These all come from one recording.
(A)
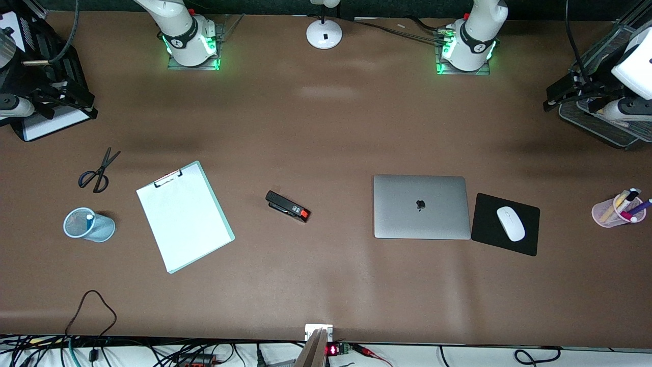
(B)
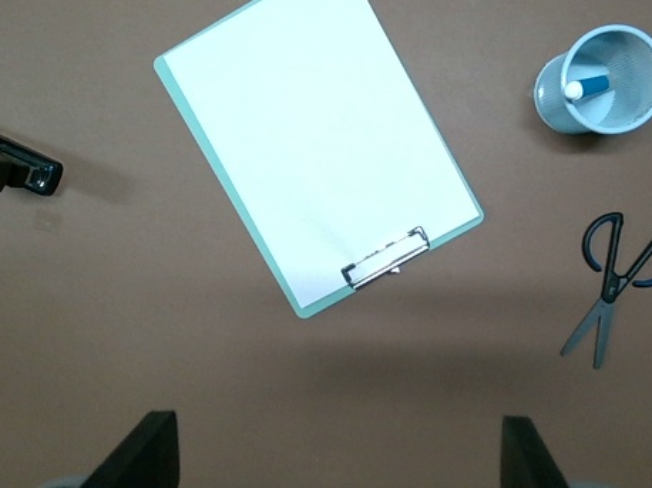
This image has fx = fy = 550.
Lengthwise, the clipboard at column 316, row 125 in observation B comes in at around 31 centimeters.
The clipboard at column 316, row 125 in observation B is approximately 22 centimeters in width.
